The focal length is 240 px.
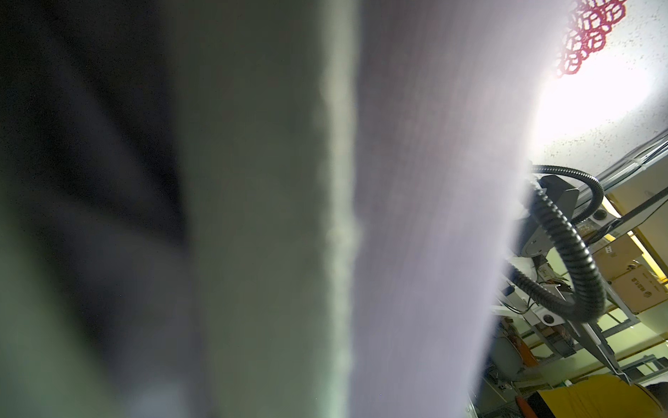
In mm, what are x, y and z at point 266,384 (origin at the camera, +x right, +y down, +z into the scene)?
(-17, 41, 59)

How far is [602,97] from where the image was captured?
0.62m

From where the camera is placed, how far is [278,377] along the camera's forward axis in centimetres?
5.9

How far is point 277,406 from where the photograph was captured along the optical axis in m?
0.06

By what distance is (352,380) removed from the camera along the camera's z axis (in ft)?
0.21

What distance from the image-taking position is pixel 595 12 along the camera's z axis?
0.57 meters

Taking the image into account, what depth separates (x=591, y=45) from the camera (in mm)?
588

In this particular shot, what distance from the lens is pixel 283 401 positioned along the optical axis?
60 mm

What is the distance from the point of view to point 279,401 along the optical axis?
0.06m

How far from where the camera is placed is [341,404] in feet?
0.21
